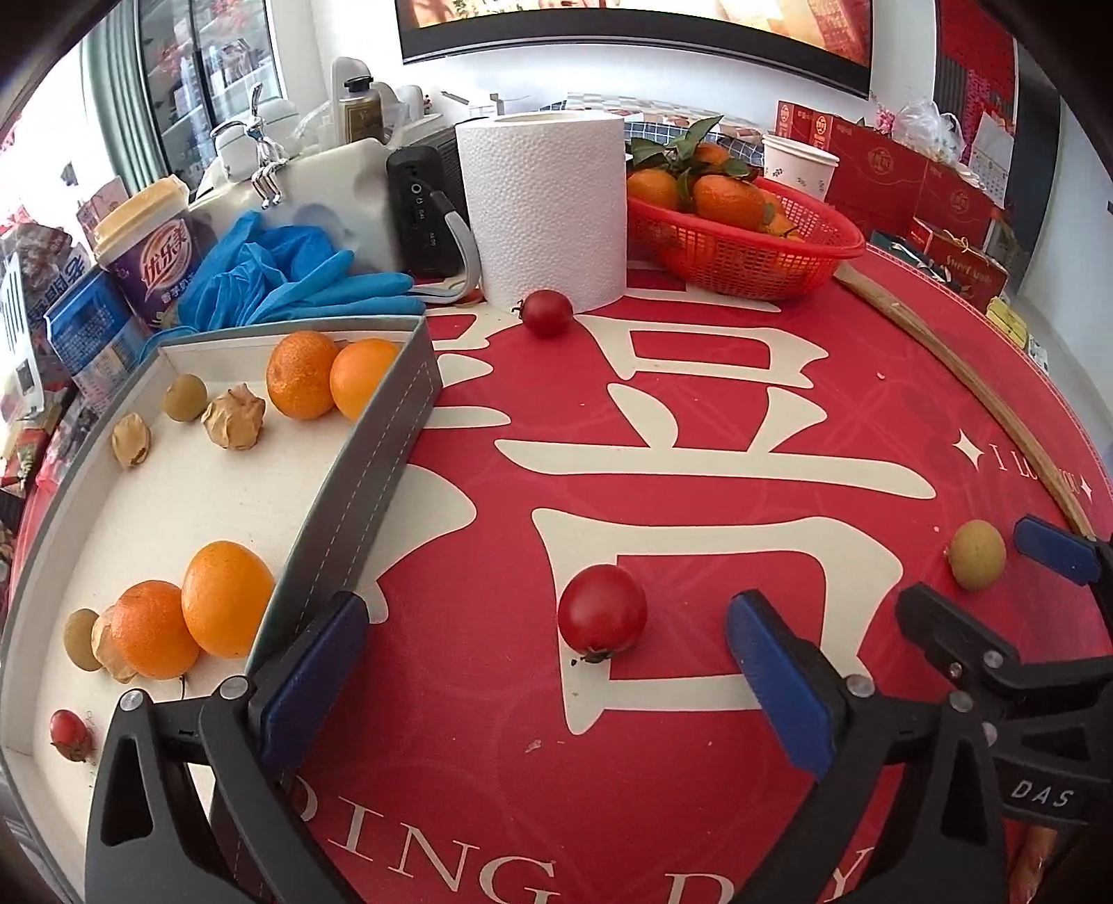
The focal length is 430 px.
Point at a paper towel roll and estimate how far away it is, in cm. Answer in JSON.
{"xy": [542, 177], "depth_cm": 14.5}
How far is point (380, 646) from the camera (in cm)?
11.1
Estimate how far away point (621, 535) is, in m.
0.13
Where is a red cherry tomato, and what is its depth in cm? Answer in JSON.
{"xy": [600, 613], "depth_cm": 9.5}
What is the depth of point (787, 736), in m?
0.07
